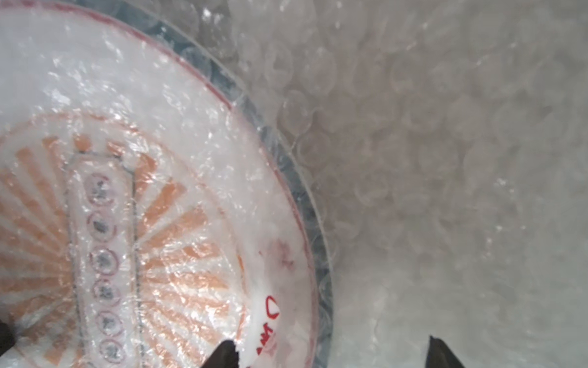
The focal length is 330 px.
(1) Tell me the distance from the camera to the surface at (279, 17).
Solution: 9.7 cm
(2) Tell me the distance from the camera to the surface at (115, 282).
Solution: 13.6 cm
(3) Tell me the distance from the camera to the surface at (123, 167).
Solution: 11.9 cm
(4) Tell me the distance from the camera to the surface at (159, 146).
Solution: 11.5 cm
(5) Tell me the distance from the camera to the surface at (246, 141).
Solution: 11.0 cm
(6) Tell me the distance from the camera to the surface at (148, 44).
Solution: 10.4 cm
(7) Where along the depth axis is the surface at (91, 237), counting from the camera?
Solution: 13.1 cm
